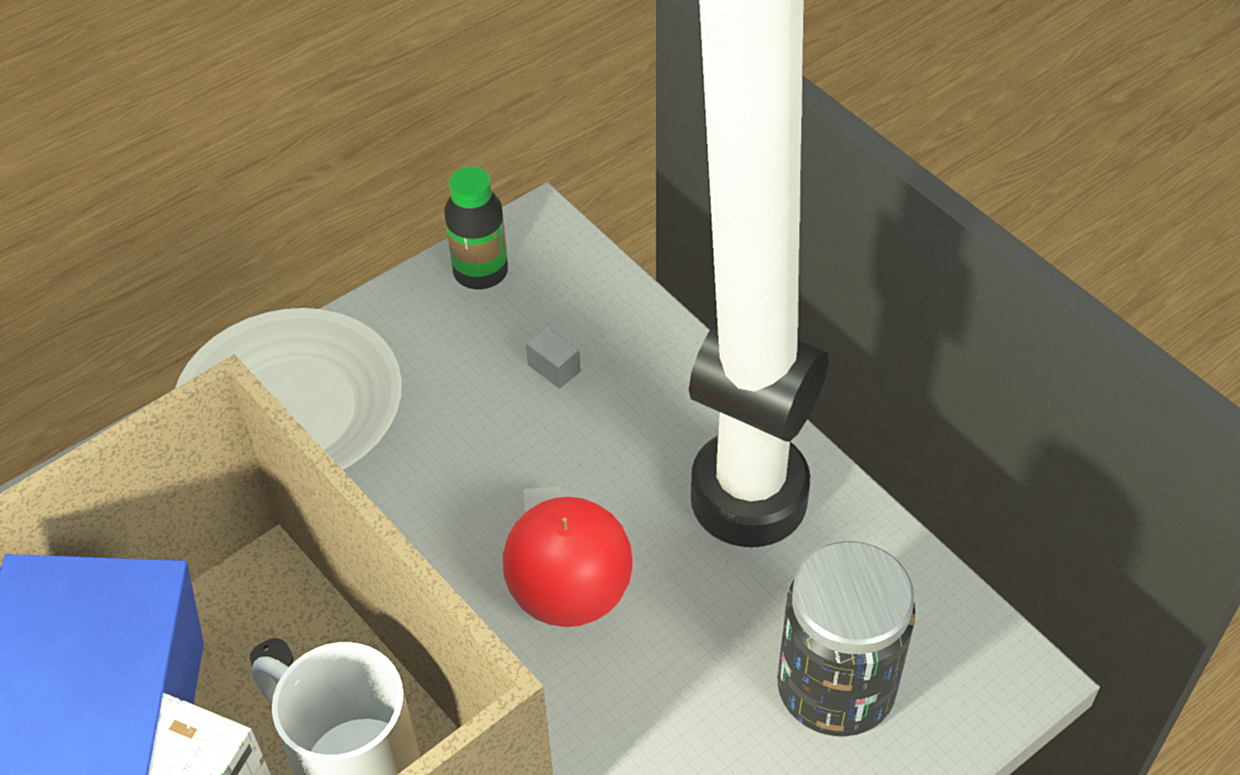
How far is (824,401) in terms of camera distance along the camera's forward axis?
1.39 meters

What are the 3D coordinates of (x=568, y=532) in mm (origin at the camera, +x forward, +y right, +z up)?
(1016, -32, -91)

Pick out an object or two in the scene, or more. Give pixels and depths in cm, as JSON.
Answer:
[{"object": "jar", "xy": [845, 638], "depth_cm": 92.1}, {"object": "bottle", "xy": [476, 230], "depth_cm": 119.7}]

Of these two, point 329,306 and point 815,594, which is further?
point 329,306

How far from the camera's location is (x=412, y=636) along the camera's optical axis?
97.9cm

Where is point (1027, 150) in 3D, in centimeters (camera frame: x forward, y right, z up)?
(222.8, 55.9, 32.5)

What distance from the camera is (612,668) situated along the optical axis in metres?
1.04

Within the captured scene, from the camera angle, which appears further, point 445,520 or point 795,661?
point 445,520

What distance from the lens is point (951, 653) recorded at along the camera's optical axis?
104.6 centimetres

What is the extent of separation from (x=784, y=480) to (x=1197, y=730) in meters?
0.83

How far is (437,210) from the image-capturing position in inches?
85.65

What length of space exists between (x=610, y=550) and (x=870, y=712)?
0.614 ft

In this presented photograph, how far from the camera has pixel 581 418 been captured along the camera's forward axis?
1169 mm

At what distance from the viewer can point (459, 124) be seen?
2280 millimetres

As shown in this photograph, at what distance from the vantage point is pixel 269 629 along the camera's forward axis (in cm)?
106.2

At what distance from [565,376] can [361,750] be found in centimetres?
36.3

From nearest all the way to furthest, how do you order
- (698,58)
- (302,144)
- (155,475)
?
(155,475)
(698,58)
(302,144)

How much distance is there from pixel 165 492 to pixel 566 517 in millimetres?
250
